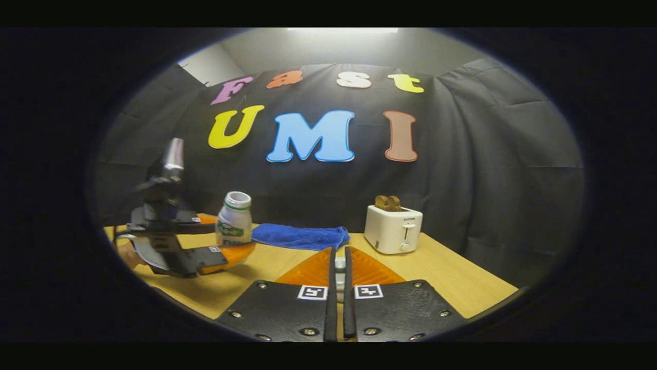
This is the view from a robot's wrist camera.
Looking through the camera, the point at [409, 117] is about 541 mm away.
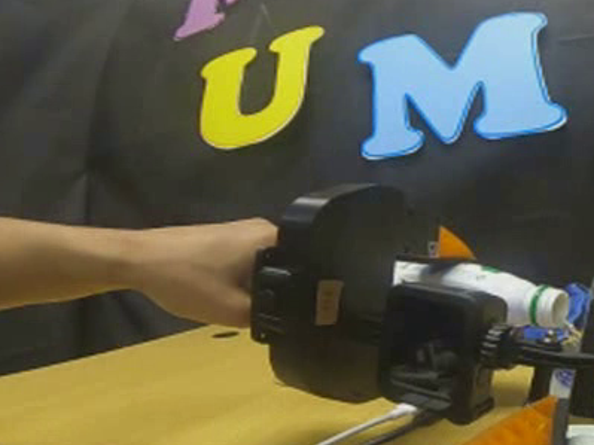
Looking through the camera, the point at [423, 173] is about 720 mm away.
